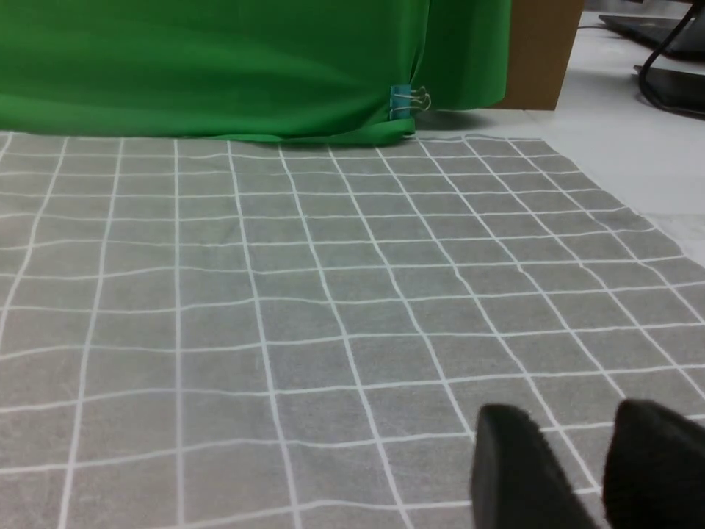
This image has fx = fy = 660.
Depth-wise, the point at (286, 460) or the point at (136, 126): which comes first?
That's the point at (286, 460).
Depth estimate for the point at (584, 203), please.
Depth: 54.7 cm.
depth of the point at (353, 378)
Around 34.9 cm.
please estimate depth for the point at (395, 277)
Roughly 43.3 cm from the viewpoint.
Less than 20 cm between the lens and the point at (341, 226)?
no
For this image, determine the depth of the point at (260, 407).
Roughly 32.5 cm.
